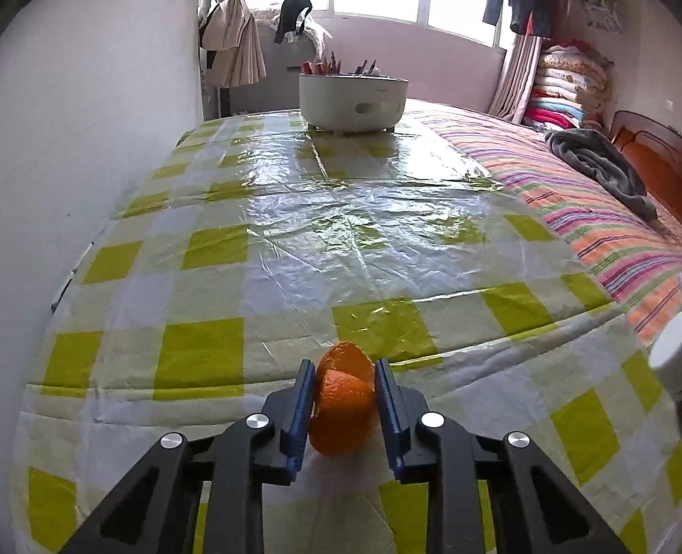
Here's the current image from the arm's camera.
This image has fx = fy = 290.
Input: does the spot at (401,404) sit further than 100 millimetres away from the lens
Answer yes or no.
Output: no
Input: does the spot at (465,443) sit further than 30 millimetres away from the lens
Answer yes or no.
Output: yes
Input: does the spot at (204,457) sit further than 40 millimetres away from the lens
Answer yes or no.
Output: yes
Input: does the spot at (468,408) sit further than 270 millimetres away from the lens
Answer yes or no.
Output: no
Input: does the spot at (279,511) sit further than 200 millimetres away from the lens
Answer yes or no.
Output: no
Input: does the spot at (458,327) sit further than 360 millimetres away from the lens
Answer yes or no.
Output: no
